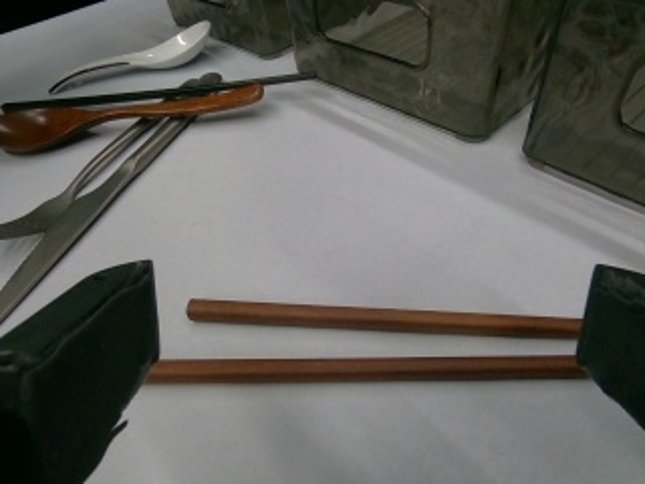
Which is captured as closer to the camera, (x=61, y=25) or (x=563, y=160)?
(x=563, y=160)

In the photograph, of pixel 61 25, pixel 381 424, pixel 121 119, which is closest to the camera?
pixel 381 424

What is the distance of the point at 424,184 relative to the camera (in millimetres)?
210

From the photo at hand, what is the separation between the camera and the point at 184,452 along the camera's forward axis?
0.448ft

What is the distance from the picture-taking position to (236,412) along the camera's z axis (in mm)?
144

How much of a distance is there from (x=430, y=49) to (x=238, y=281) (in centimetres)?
14.4

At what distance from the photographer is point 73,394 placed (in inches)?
2.39

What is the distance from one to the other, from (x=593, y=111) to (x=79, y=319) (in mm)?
193

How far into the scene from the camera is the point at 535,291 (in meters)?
0.161

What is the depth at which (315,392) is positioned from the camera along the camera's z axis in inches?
5.74

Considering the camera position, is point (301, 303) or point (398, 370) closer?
point (398, 370)

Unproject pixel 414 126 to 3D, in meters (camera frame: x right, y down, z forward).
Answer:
(0.051, -0.064, 0.243)

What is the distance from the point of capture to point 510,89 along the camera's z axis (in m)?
0.220

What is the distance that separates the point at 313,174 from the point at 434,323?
0.106m

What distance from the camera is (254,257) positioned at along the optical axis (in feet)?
0.628

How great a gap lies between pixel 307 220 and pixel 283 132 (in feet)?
0.259

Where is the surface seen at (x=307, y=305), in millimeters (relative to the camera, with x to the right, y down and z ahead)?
(-6, 24, 166)

